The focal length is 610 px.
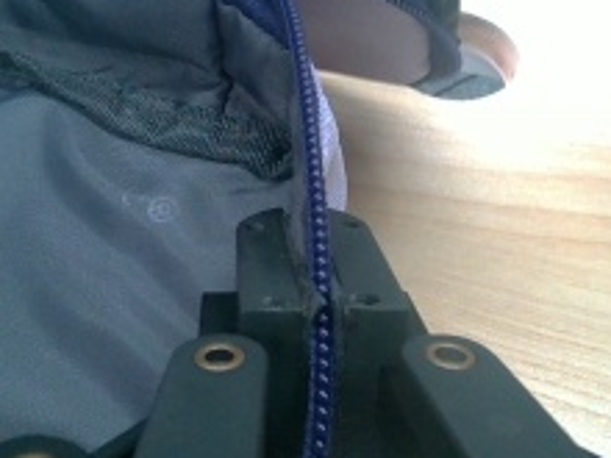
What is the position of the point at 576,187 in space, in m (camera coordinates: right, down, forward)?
(0.085, -0.013, 0.199)

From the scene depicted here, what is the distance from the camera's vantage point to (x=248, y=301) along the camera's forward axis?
0.252ft

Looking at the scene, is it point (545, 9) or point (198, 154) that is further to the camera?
point (545, 9)

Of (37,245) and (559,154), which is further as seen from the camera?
(559,154)

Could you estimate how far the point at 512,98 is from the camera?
220 millimetres

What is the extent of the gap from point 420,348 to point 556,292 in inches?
4.77

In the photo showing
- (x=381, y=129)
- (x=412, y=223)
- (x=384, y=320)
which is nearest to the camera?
(x=384, y=320)

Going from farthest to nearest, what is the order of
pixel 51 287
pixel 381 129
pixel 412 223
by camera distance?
pixel 381 129
pixel 412 223
pixel 51 287

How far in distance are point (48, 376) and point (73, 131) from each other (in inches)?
2.17

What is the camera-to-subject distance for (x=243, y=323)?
0.075 metres

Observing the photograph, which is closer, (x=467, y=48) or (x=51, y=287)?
(x=51, y=287)

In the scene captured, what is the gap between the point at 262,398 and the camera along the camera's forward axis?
0.063 metres

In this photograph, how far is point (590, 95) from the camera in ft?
0.724

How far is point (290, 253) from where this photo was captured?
0.089 metres

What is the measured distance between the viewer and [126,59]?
5.35 inches

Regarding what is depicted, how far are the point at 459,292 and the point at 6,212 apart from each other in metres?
0.123

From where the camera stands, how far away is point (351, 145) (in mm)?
207

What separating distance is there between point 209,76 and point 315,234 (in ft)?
0.201

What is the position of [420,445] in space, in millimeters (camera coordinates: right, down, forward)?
(12, 23, 65)

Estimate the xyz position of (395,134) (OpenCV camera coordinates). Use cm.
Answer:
(3.0, -3.2, 21.0)

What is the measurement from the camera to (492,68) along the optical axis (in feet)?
0.766

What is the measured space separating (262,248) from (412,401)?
0.033 m

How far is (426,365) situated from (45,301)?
0.064 m
